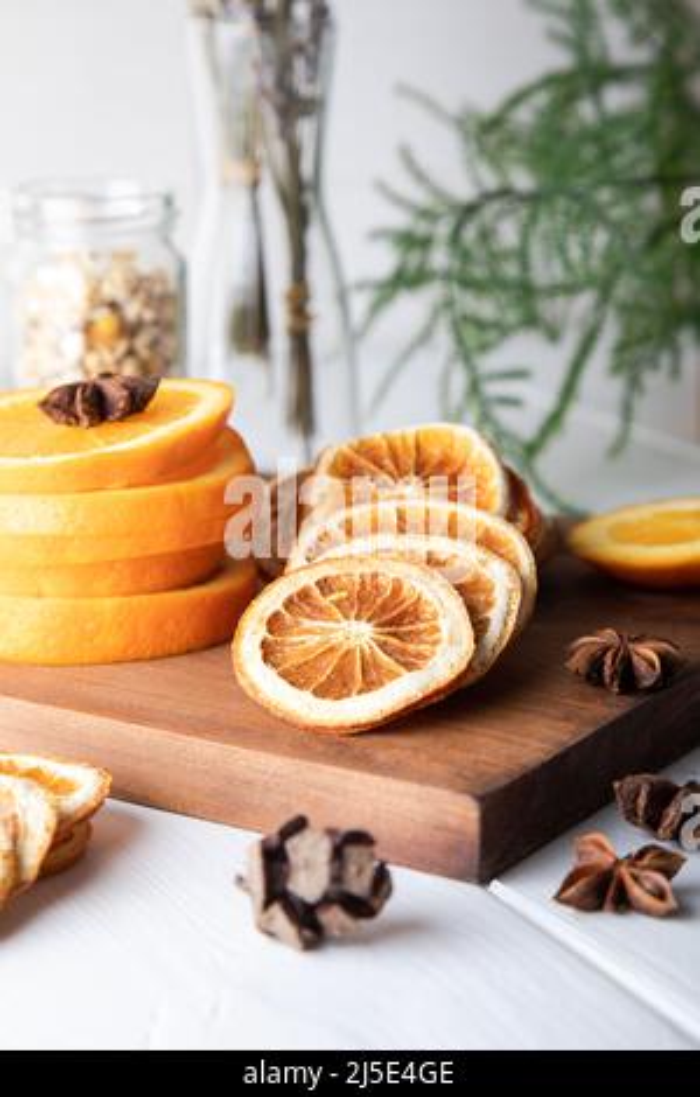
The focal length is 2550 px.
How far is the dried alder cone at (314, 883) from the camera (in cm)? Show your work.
Edge pixels: (252, 910), (377, 845)
Actual size ≈ 3.0 cm
Apparent size = √((377 - 252)² + (910 - 845)²) = 141 px
Distance = focal length · actual size / apparent size = 2550 · 3.0 / 141 = 54.3 cm
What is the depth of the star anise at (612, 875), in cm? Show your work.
Edge pixels: (557, 888), (679, 909)
Actual size ≈ 2.8 cm
Apparent size = √((679 - 557)² + (909 - 888)²) = 124 px
Distance = focal length · actual size / apparent size = 2550 · 2.8 / 124 = 57.6 cm
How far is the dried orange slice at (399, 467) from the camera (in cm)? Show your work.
Edge pixels: (317, 461), (507, 480)
Actual size ≈ 5.3 cm
Apparent size = √((507 - 317)² + (480 - 461)²) = 191 px
Distance = focal length · actual size / apparent size = 2550 · 5.3 / 191 = 70.8 cm
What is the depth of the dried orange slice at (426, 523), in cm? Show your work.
Edge pixels: (305, 518), (537, 582)
Actual size ≈ 6.3 cm
Apparent size = √((537 - 305)² + (582 - 518)²) = 241 px
Distance = focal length · actual size / apparent size = 2550 · 6.3 / 241 = 66.7 cm
